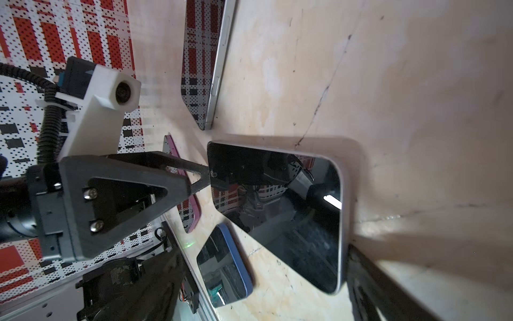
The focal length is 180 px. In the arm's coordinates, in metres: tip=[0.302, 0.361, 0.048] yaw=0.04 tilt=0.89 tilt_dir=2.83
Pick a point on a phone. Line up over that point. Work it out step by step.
Phone: pixel (227, 279)
Where the gripper would land: (291, 236)
Error right in the picture ≈ -0.091 m
Error up in the picture ≈ -0.095 m
Picture right, in the arm's axes = (cos(yaw), sin(yaw)) = (cos(0.04), sin(0.04)) = (0.999, 0.040)
Picture up, in the arm's axes = (-sin(yaw), cos(yaw)) = (-0.040, 0.999)
Move = error right × picture right + error up × picture up = -0.091 × (0.999, 0.040) + (-0.095) × (-0.040, 0.999) = (-0.087, -0.099) m
New position = tip + move = (0.302, 0.361) + (-0.087, -0.099) = (0.215, 0.262) m
Distance to move = √((-0.087)² + (-0.099)²) = 0.132 m
Lined up already (within 0.02 m)? 0.132 ≥ 0.02, so no
